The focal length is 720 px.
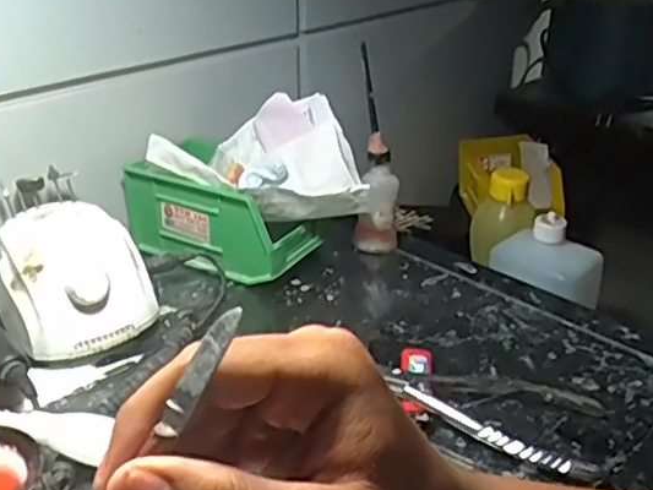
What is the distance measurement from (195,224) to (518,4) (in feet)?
2.299

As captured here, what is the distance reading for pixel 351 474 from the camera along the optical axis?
23.0 cm

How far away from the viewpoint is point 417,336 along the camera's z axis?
0.570 meters

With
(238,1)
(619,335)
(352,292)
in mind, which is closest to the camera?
(619,335)

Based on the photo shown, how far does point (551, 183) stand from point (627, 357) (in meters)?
0.389

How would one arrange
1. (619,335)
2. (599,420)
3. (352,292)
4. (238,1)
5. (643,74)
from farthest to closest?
(643,74) → (238,1) → (352,292) → (619,335) → (599,420)

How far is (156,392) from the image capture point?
0.224m

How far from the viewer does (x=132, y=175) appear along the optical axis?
661 mm

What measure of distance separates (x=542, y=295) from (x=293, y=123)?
0.873ft

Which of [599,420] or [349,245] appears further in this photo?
[349,245]

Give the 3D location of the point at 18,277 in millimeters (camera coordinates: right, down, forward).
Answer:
(-226, 24, 532)

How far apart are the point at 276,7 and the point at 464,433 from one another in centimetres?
51.4

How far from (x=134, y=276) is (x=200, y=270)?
118mm

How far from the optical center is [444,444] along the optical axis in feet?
1.537

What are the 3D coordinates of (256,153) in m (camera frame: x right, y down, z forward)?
(-0.066, -0.086, 0.680)

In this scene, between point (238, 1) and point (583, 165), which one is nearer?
point (238, 1)

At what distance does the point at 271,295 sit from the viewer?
61.9 centimetres

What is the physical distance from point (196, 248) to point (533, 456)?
345mm

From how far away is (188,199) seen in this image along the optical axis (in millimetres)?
635

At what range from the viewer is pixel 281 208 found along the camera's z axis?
62.3cm

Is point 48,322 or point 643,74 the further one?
point 643,74

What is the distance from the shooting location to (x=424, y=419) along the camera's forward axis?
0.474 m

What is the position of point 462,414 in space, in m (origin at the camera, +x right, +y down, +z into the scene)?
(0.088, 0.110, 0.467)
